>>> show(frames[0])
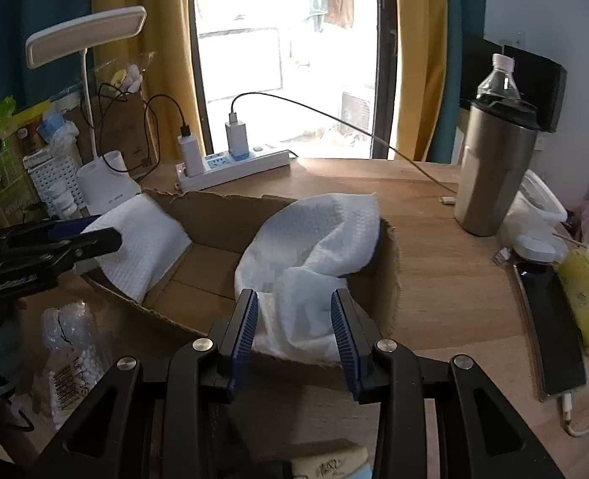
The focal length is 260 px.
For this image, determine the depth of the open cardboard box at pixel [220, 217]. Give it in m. 0.250
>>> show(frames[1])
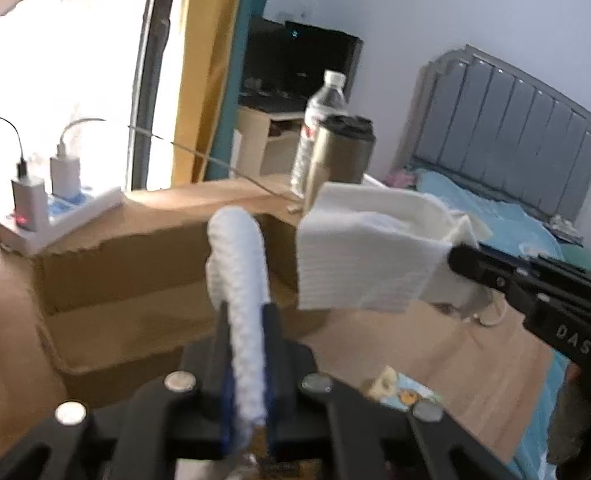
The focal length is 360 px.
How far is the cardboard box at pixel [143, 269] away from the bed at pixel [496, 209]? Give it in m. 2.039
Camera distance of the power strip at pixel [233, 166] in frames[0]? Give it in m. 0.393
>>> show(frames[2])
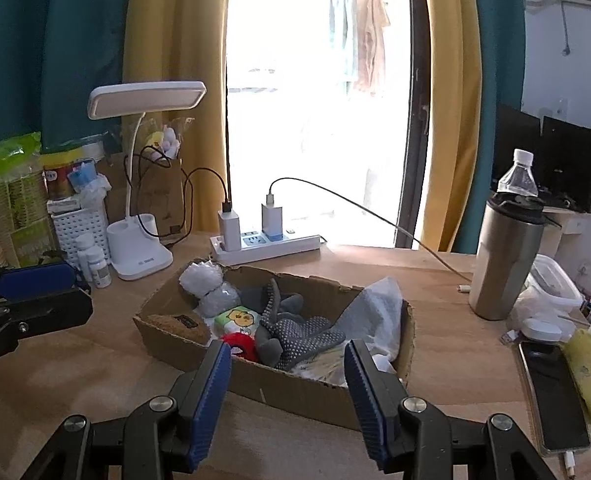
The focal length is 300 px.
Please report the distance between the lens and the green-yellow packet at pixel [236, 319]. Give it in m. 0.316
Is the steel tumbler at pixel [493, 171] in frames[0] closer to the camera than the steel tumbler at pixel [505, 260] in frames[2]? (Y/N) Y
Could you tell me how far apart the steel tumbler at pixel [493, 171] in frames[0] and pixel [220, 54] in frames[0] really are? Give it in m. 1.670
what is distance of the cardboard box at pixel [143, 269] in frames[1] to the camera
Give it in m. 0.299
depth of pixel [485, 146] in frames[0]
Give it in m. 0.211
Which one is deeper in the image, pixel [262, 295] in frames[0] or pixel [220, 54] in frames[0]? pixel [220, 54] in frames[0]
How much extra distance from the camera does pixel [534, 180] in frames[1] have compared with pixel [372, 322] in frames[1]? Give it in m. 1.629
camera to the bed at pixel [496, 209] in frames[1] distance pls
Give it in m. 1.842
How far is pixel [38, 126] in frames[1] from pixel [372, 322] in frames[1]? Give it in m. 1.611
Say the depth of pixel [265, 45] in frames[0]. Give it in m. 1.247
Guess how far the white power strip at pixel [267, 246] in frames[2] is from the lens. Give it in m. 0.510
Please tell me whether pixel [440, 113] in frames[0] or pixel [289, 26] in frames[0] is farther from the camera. pixel [289, 26] in frames[0]
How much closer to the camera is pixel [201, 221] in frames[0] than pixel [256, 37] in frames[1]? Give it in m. 1.318
